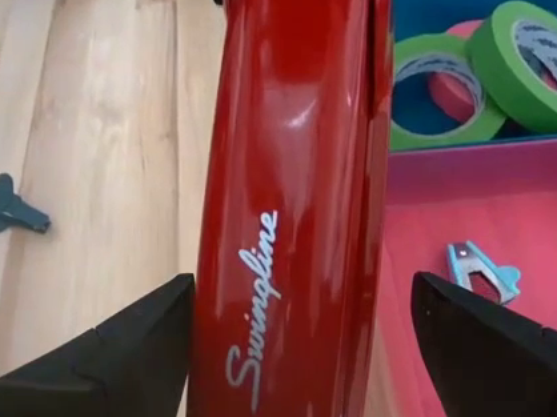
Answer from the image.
Moving your eyes downward from the top of the picture, which do you hit first: the light blue staple remover at (471, 261) or the tape at (524, 33)?
Answer:
the tape
From the camera's view, which side of the light blue staple remover at (471, 261), left or right, is nearer to the gripper?
Answer:
left
